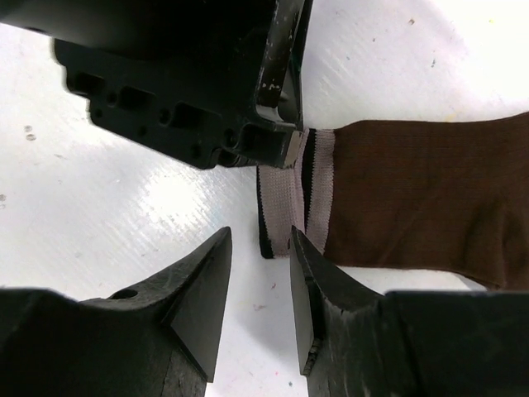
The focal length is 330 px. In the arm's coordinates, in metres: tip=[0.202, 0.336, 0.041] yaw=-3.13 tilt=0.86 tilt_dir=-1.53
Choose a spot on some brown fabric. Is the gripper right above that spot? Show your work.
Brown fabric: pixel (431, 194)
Spot straight below the gripper: (263, 230)
Error right in the picture ≈ 0.091 m
Error up in the picture ≈ 0.019 m
Picture right, in the arm's axes = (cos(yaw), sin(yaw)) = (cos(-3.13), sin(-3.13)) = (-1.000, -0.012)
Picture up, in the arm's axes = (-sin(yaw), cos(yaw)) = (0.012, -1.000)
Move = error right × picture right + error up × picture up = 0.091 × (-1.000, -0.012) + 0.019 × (0.012, -1.000) = (-0.091, -0.020) m
Target = tip + move = (0.202, 0.336) + (-0.091, -0.020) = (0.111, 0.316) m
Distance to move = √((-0.091)² + (-0.020)²) = 0.093 m
Lined up (within 0.02 m)? 0.093 ≥ 0.02, so no
